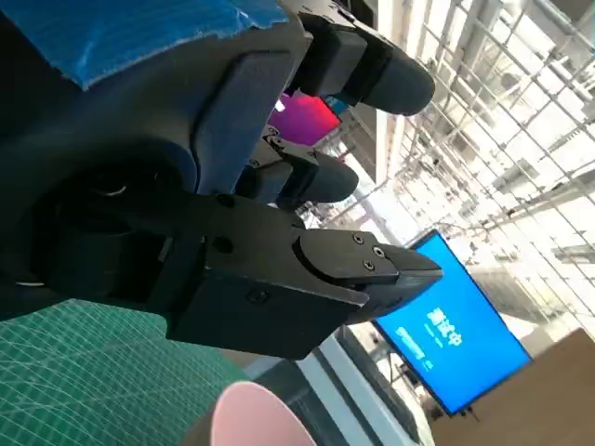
What distance separates the surface at (173, 386) from the camera (millimetres)? Answer in JSON.
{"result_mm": 396}
From the camera's point of view, which is nearer: the surface at (481, 322) or the surface at (113, 426)? Answer in JSON.
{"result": "surface at (113, 426)"}
How far away from the viewer does the surface at (489, 380) sit (millimetres)? Answer in JSON.
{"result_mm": 1161}
Taking depth into account, what's the distance between the surface at (173, 386) and the surface at (407, 347) (millimetres)? Answer in JSON.
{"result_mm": 908}
